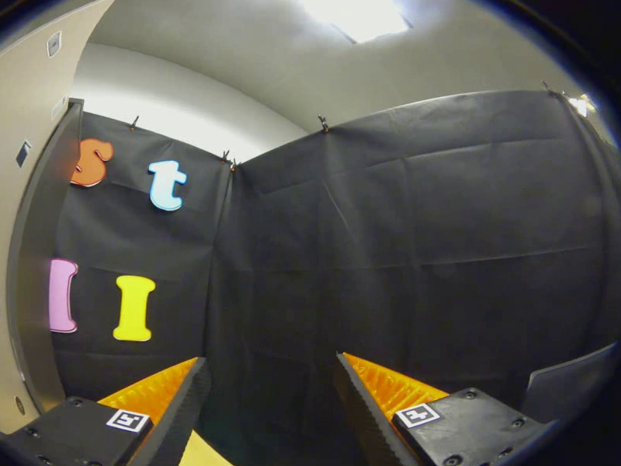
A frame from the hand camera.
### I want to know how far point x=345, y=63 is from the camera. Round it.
148 centimetres

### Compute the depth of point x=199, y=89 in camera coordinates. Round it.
145 centimetres

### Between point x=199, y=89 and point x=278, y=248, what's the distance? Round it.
156 centimetres

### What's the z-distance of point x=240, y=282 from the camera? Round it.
99 centimetres

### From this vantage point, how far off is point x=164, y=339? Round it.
81 centimetres

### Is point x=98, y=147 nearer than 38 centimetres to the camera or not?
no

